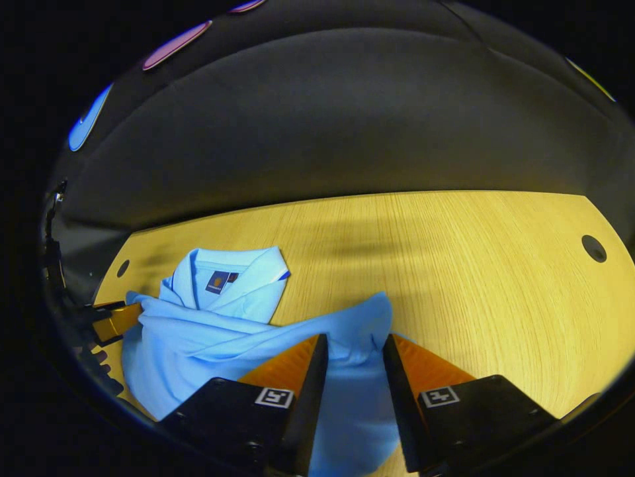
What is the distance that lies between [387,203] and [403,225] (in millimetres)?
47

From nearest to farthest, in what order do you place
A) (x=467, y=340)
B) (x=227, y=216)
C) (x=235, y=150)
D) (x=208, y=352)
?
(x=467, y=340) < (x=208, y=352) < (x=235, y=150) < (x=227, y=216)

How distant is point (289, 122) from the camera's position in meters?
0.184

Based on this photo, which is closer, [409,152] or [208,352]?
[208,352]

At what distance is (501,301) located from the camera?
0.125 m

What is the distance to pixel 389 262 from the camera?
19.0 centimetres

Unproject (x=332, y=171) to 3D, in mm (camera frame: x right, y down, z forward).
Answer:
(15, -90, 240)

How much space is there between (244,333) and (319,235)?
0.461 ft

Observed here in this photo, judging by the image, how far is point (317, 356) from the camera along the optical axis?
0.110 m

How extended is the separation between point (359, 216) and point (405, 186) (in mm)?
78

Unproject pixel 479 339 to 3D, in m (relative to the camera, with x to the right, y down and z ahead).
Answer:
(0.122, 0.090, 0.111)

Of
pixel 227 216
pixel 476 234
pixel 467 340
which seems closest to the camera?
pixel 467 340

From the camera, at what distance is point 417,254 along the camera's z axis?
188 mm

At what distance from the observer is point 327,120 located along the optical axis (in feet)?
0.588

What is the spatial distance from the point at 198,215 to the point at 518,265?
46.7 centimetres

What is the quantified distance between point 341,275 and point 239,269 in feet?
0.382

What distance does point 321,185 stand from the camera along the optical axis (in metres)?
0.262

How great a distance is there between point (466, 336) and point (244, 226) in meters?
0.291

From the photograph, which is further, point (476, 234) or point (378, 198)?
point (378, 198)

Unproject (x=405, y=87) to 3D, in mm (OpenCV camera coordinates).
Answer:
(70, -158, 133)

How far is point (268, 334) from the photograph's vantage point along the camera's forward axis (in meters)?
0.154

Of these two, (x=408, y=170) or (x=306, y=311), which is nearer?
(x=306, y=311)

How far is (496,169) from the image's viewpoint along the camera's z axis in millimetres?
188
